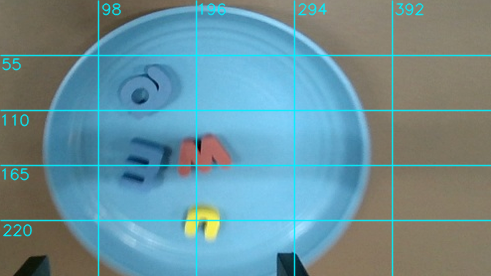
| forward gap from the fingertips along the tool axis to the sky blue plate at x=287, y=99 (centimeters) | 7.9 |
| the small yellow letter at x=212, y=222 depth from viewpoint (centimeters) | 26.5 |
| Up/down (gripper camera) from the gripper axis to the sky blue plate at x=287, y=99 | up |
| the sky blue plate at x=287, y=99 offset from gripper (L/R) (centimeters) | right 7.1 |
